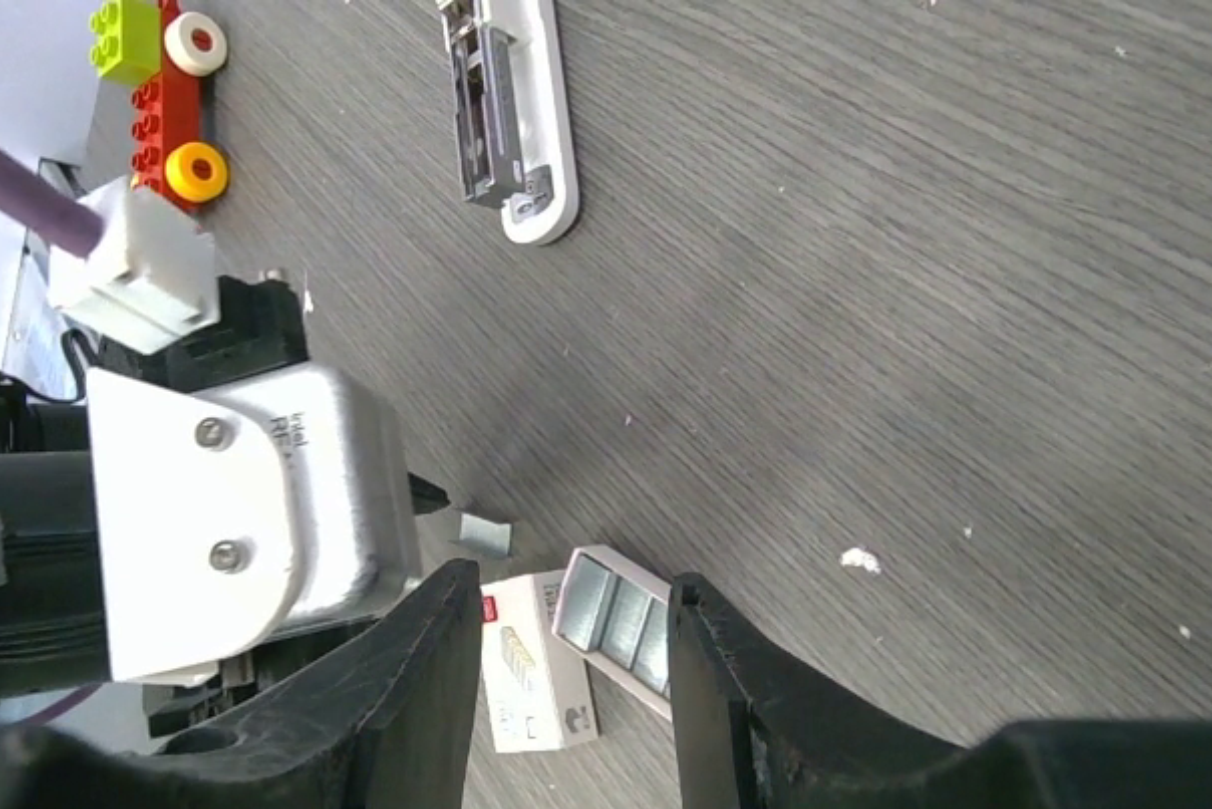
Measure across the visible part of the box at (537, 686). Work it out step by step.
Real span ≈ 5.4 cm
Endpoints: (520, 576), (548, 749)
Span in pixels = sqrt((548 - 520)^2 + (749 - 576)^2) = 175 px
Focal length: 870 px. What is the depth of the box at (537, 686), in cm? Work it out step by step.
Distance = focal length * real span / span in pixels = 870 * 5.4 / 175 = 26.8 cm
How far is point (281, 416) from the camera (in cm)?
13.6
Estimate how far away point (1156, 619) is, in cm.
17.1
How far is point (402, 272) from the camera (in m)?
0.340
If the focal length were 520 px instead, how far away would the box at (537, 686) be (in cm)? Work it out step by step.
Distance = focal length * real span / span in pixels = 520 * 5.4 / 175 = 16.0 cm
